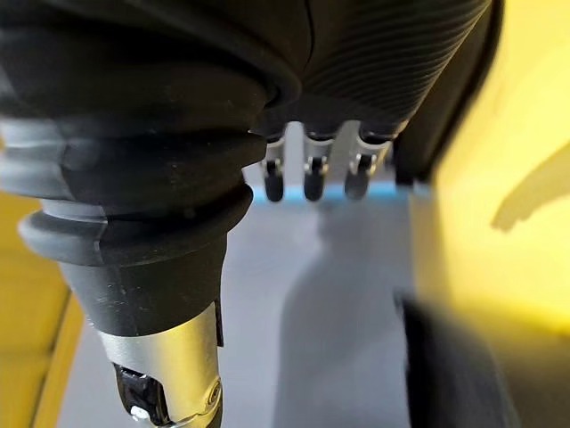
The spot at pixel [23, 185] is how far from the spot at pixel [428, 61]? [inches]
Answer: Approximately 3.6 in
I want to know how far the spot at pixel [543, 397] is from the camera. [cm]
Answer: Approximately 7.2 cm
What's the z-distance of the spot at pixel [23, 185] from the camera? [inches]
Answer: Approximately 2.0 in
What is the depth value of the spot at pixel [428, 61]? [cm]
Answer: Approximately 6.6 cm
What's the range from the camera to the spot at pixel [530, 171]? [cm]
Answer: Approximately 13.1 cm
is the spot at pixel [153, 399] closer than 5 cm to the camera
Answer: No
